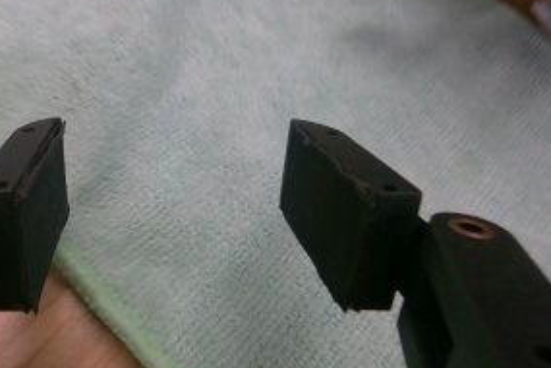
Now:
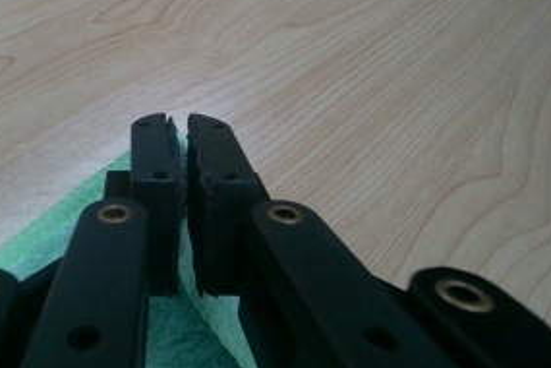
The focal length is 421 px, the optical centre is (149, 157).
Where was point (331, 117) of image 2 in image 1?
out of view
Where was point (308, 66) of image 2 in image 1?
out of view
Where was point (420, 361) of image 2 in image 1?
on the gripper
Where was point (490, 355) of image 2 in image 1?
on the gripper
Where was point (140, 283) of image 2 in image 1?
on the gripper
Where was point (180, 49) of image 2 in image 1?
out of view
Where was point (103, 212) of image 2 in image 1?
on the gripper
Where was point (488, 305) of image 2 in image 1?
on the gripper
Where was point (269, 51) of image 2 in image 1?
out of view
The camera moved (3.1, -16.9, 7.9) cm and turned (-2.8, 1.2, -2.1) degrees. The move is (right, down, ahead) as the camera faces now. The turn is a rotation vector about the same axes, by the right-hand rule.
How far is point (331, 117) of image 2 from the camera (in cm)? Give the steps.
In image 1: out of view, so can't triangulate
Estimated depth ≈ 17.6 cm
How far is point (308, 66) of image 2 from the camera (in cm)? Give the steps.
In image 1: out of view, so can't triangulate
Estimated depth ≈ 18.7 cm
